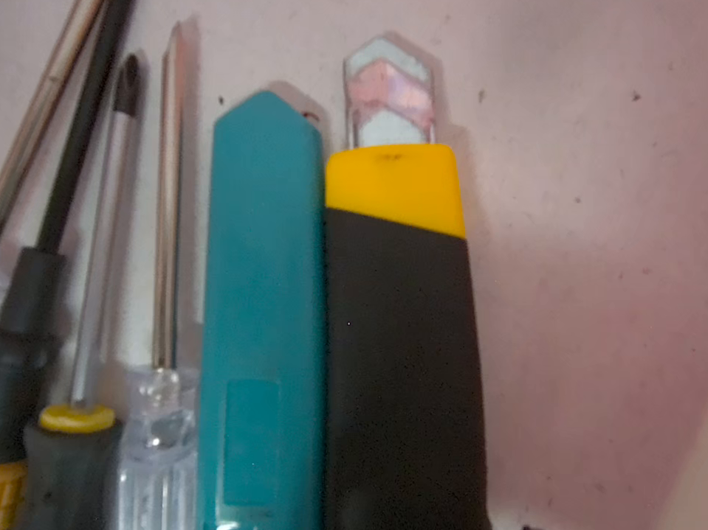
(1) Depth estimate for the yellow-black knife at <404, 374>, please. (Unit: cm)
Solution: The yellow-black knife at <404, 374> appears at a camera distance of 10.5cm.
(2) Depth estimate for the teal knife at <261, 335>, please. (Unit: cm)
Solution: The teal knife at <261, 335> appears at a camera distance of 11.0cm.
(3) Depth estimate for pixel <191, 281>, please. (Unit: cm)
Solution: Pixel <191, 281> appears at a camera distance of 12.1cm.
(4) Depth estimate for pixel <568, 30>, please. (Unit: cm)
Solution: Pixel <568, 30> appears at a camera distance of 11.2cm.
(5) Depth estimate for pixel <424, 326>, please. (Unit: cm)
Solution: Pixel <424, 326> appears at a camera distance of 10.5cm.
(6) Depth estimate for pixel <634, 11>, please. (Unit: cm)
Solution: Pixel <634, 11> appears at a camera distance of 11.0cm.
